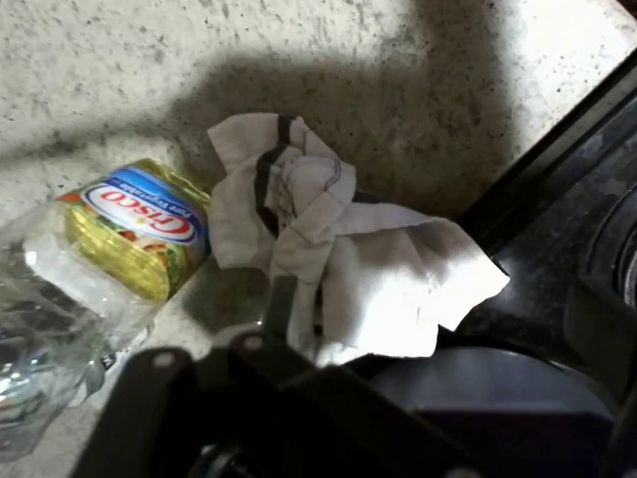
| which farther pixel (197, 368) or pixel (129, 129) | Pixel (129, 129) |
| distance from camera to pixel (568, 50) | 33.2 cm |
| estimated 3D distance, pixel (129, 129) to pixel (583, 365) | 40.7 cm |
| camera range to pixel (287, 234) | 35.2 cm |
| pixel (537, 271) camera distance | 35.2 cm |
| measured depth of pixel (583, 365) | 35.8 cm |
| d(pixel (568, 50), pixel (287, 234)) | 23.0 cm |
